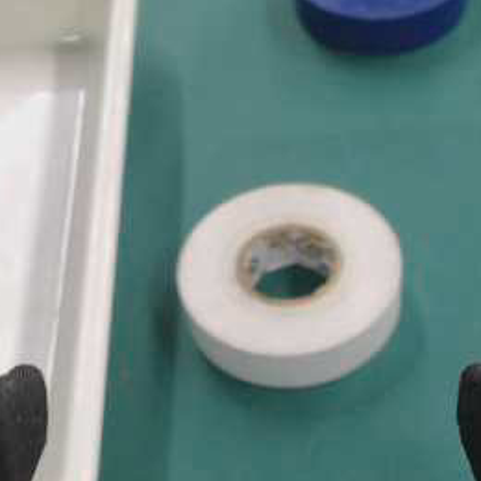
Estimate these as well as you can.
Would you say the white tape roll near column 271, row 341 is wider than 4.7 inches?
no
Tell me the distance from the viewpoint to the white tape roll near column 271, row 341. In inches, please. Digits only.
14.9
